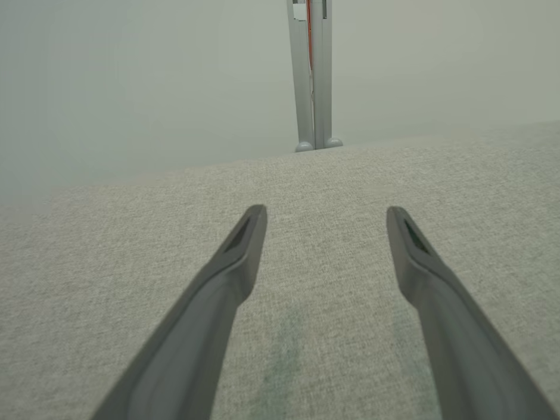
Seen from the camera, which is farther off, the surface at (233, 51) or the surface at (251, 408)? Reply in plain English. Ranking the surface at (233, 51) and the surface at (251, 408) by depth, the farther comes out as the surface at (233, 51).
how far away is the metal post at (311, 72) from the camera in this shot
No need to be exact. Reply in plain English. Looking through the camera, the metal post at (311, 72) is about 21 inches away.
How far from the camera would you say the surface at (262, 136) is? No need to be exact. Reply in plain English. The depth of the surface at (262, 136) is 23 inches.
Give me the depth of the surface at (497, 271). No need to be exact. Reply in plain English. The range from the camera to the surface at (497, 271) is 5 inches.
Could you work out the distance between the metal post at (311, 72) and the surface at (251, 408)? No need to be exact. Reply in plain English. The real-world distance between the metal post at (311, 72) and the surface at (251, 408) is approximately 22 inches.
